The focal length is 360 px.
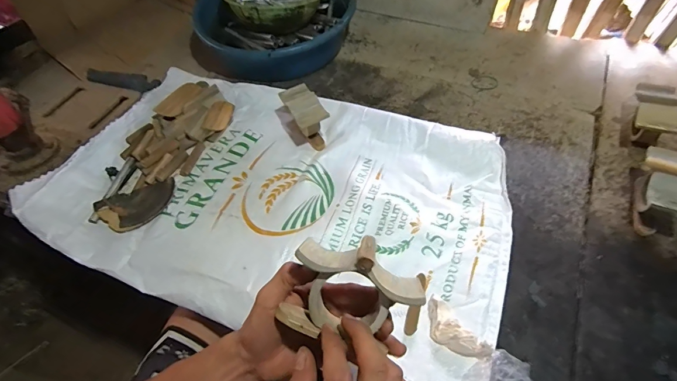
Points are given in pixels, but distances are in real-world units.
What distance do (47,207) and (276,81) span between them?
469 millimetres

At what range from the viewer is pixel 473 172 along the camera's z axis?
0.58 m

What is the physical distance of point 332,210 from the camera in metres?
0.56

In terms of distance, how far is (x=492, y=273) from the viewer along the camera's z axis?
480 mm

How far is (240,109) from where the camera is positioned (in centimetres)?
74.6

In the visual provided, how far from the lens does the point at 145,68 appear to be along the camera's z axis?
0.87 m

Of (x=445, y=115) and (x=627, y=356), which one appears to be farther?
(x=445, y=115)

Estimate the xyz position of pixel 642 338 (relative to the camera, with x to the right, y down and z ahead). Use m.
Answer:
(0.363, 0.177, 0.435)

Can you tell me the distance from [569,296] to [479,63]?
1.689ft

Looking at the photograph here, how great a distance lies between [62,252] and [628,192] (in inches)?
33.76

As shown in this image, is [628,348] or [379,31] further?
[379,31]

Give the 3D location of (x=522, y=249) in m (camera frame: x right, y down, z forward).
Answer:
(0.258, 0.082, 0.510)

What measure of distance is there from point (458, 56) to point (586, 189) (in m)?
0.39

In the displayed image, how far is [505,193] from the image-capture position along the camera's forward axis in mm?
558

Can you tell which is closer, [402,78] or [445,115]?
[445,115]

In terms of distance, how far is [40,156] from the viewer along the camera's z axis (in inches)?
24.29

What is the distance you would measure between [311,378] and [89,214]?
0.50 meters

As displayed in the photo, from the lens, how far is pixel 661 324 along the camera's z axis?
44.5 centimetres

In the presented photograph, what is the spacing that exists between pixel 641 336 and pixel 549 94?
0.45 m

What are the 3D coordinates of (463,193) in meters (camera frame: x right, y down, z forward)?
(0.194, 0.004, 0.567)

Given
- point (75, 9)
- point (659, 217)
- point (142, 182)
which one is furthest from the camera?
point (75, 9)

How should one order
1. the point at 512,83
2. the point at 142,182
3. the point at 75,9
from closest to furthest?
the point at 142,182
the point at 512,83
the point at 75,9

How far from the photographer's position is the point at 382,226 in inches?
21.06
